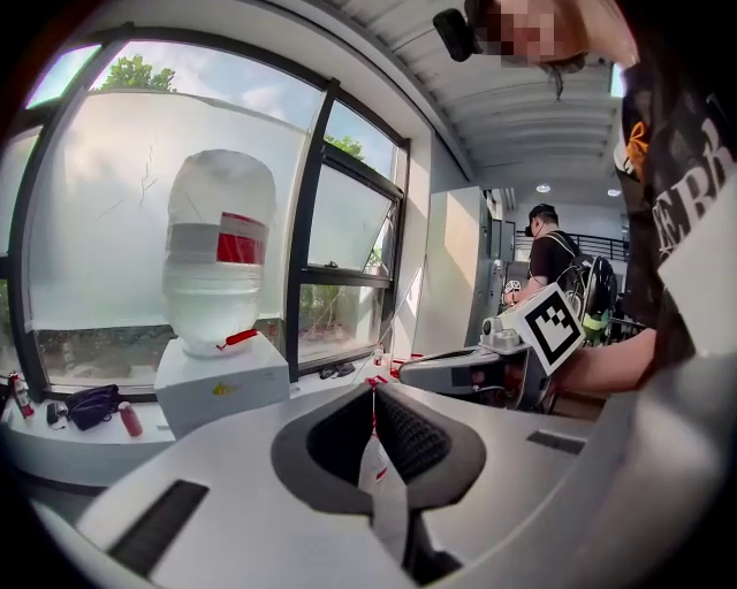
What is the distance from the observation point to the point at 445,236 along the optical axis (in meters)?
1.266

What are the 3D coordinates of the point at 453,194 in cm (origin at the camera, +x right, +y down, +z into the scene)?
(64.7, -82.5, 119.8)

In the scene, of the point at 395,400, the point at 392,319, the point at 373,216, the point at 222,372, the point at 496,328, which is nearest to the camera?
the point at 395,400

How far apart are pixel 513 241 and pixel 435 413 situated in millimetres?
1996

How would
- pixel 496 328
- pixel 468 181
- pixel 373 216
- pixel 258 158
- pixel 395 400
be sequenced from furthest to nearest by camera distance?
pixel 468 181 → pixel 373 216 → pixel 258 158 → pixel 496 328 → pixel 395 400

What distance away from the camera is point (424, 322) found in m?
1.402

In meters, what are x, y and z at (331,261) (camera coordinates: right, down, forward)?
(-0.293, -0.261, 1.212)

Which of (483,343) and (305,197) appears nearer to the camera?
(483,343)

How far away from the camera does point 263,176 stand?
1.094ft

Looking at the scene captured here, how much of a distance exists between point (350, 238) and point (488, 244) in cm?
121.4

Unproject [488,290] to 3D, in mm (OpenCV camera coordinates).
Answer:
(1138, -74, 1513)

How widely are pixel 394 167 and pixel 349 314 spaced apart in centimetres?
151.9

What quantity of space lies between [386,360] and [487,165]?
2912 mm

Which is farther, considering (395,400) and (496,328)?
(496,328)

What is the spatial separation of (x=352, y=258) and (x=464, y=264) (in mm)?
845

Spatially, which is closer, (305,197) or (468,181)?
(305,197)

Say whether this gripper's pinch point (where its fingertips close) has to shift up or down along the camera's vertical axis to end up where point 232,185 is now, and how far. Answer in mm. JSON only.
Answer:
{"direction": "up", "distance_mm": 291}

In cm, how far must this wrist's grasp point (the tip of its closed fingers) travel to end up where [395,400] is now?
2.2

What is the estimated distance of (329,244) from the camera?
117.4 cm

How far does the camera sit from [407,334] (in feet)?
4.977

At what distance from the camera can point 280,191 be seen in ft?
2.841

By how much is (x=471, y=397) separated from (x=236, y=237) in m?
0.473

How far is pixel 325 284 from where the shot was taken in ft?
3.657

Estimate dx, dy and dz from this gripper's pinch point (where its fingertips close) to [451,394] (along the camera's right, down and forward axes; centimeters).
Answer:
(7.3, 4.4, 4.4)

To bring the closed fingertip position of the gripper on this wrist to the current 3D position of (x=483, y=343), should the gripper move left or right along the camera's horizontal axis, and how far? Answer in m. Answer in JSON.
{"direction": "right", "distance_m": 0.132}

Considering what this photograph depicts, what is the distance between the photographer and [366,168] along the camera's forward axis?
3.845 ft

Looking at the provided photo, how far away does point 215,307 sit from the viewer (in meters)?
0.290
